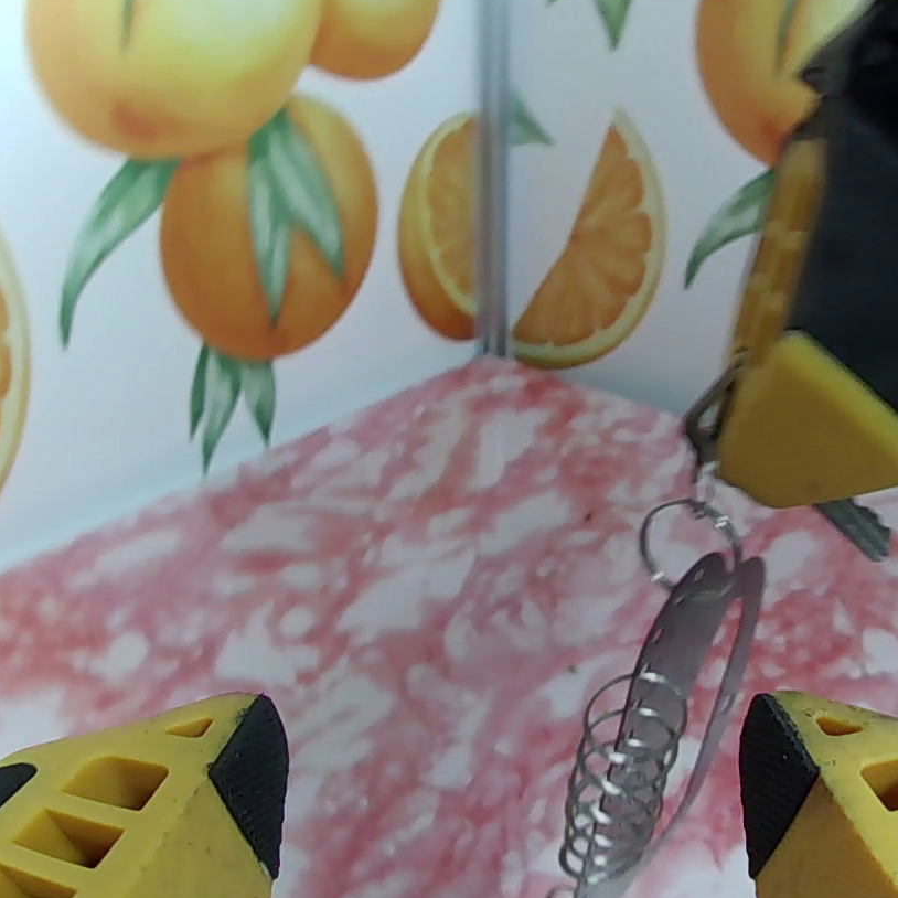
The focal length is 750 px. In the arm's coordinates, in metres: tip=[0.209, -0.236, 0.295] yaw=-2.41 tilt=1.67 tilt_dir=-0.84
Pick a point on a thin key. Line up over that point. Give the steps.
Thin key: at (864, 531)
Spot straight below the gripper: below the picture
Gap right in the picture ~ 0.078 m
Gap up in the picture ~ 0.040 m
Picture right, in the arm's axes = (cos(yaw), sin(yaw)) = (cos(-2.41), sin(-2.41)) = (-0.744, -0.668)
Picture up, in the arm's axes = (-sin(yaw), cos(yaw)) = (0.668, -0.744)
Move = gap right * picture right + gap up * picture up = 0.078 * (-0.744, -0.668) + 0.040 * (0.668, -0.744) = (-0.031, -0.082) m
Target = tip + move = (0.209, -0.236) + (-0.031, -0.082) = (0.178, -0.318) m
Distance to move = sqrt((-0.031)**2 + (-0.082)**2) = 0.088 m
Lined up before the move (within 0.02 m)? 0.088 >= 0.02, so no
